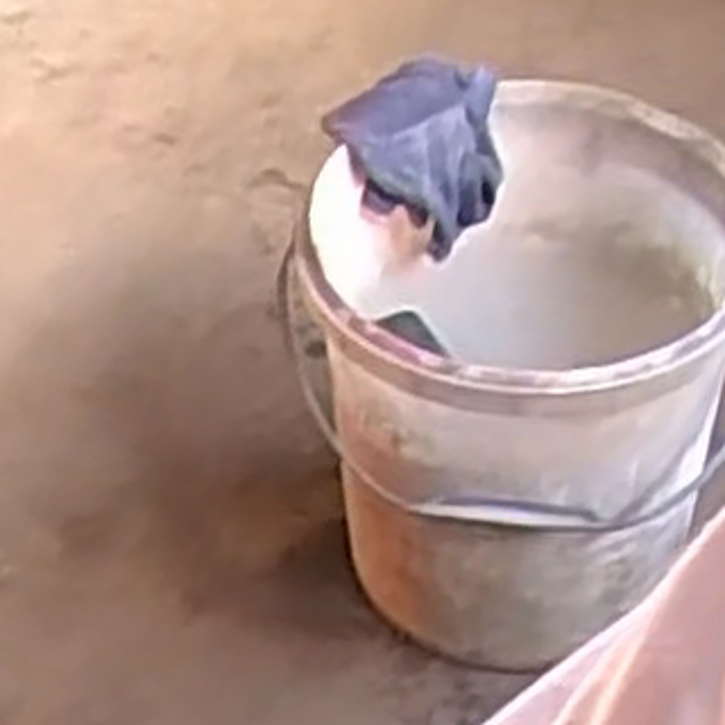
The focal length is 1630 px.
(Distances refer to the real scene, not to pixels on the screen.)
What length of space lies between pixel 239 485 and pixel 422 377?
1.223 ft

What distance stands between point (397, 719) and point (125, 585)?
25.0 cm

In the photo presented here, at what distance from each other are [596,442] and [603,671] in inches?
27.02

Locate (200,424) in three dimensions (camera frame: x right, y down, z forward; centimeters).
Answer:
(-13.5, 5.2, 136.6)

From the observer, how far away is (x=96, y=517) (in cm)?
131.4

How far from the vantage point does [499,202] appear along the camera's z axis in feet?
3.882

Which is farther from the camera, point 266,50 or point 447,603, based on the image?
point 266,50

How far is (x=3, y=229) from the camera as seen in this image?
149.3 centimetres

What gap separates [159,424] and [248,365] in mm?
101

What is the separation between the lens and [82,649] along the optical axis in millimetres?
1180

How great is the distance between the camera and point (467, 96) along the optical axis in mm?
1130

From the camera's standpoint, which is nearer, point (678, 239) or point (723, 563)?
point (723, 563)

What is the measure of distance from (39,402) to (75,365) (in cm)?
10.1

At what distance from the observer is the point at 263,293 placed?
1.479 metres

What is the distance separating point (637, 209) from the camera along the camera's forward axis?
3.874 ft

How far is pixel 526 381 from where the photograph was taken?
0.939 meters

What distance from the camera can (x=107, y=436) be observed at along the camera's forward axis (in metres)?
1.352

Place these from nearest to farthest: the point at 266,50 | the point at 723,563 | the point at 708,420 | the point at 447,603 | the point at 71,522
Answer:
the point at 723,563 → the point at 708,420 → the point at 447,603 → the point at 71,522 → the point at 266,50

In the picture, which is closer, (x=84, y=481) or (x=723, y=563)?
(x=723, y=563)

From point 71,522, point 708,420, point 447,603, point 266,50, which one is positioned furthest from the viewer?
point 266,50

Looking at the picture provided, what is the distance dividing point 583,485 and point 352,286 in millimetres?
247

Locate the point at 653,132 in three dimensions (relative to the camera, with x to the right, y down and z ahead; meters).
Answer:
(0.201, -0.158, 1.139)

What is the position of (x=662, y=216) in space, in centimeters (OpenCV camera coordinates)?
(21.5, -10.4, 117.7)
